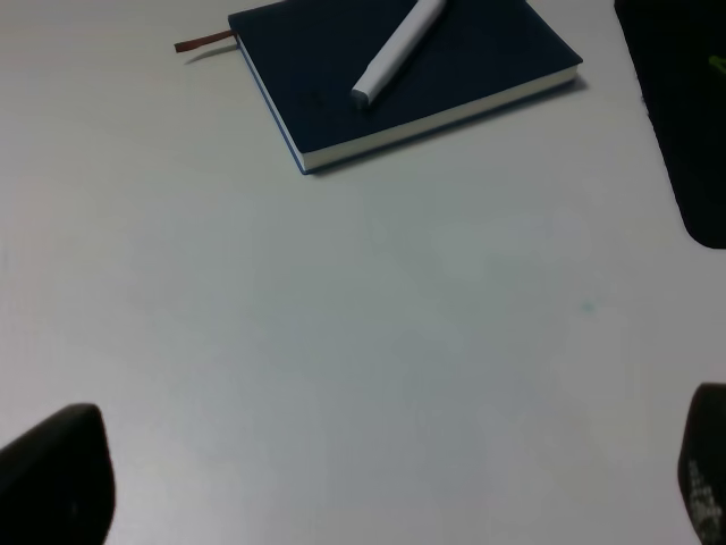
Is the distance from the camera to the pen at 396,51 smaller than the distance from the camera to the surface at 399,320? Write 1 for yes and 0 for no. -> 0
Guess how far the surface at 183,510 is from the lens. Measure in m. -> approximately 0.345 m
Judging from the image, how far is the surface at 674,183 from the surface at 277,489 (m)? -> approximately 0.315 m
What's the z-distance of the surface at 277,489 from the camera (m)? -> approximately 0.350 m
